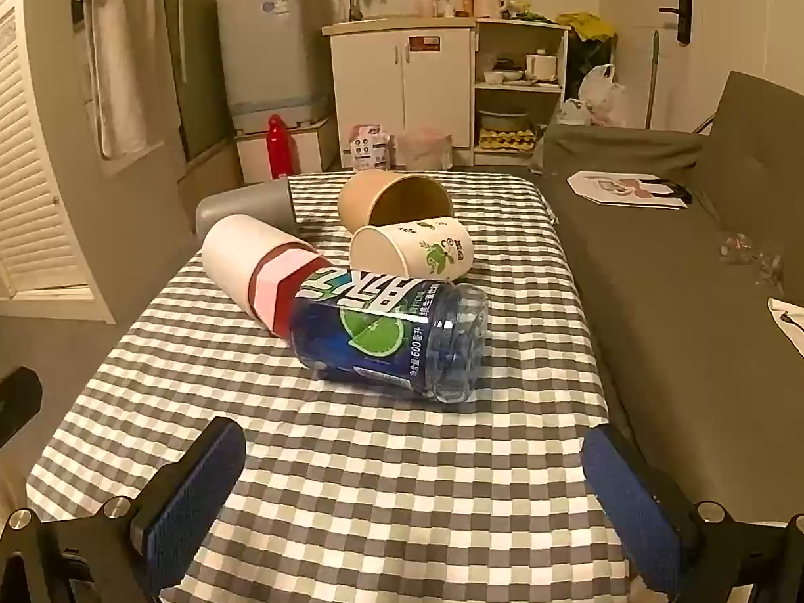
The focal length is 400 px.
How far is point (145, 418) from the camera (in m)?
0.229
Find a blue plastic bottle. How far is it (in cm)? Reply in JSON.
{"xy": [410, 334], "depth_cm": 21.0}
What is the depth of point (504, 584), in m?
0.151
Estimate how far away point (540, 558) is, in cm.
15.9
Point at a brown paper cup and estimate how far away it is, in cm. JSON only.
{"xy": [377, 197], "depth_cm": 31.2}
